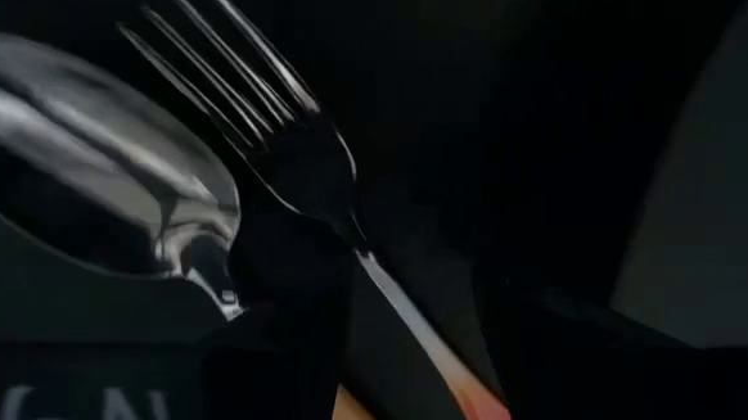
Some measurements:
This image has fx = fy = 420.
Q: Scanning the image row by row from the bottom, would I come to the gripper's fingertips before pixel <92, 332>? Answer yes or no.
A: No
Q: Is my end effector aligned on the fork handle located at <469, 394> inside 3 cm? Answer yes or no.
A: No
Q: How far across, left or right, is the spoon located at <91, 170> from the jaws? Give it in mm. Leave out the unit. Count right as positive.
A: -71
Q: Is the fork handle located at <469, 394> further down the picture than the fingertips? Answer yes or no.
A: Yes
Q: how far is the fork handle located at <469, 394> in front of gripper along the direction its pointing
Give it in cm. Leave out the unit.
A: 0.8
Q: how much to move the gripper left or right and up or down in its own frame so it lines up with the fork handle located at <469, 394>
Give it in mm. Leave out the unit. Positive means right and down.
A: 19, 52
